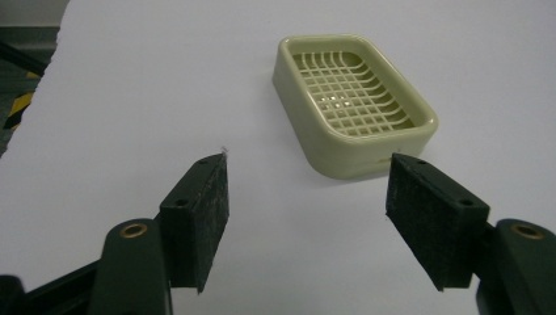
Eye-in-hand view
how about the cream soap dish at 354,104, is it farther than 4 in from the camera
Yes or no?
yes
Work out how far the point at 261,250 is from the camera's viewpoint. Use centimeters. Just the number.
15.1
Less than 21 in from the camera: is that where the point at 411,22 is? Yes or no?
yes
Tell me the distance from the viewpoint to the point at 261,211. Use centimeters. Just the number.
16.5
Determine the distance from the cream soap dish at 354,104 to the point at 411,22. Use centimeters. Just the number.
22.1
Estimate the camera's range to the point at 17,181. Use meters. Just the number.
0.158
